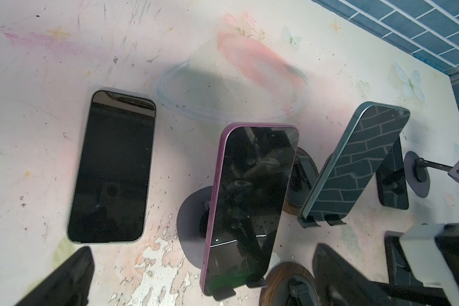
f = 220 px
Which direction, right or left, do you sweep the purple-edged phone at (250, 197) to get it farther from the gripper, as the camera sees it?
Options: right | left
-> right
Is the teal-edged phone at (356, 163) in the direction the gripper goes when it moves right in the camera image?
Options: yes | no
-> yes
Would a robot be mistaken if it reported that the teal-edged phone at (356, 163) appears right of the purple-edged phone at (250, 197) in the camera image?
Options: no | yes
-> no
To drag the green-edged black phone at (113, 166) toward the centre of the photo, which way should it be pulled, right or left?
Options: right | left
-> right
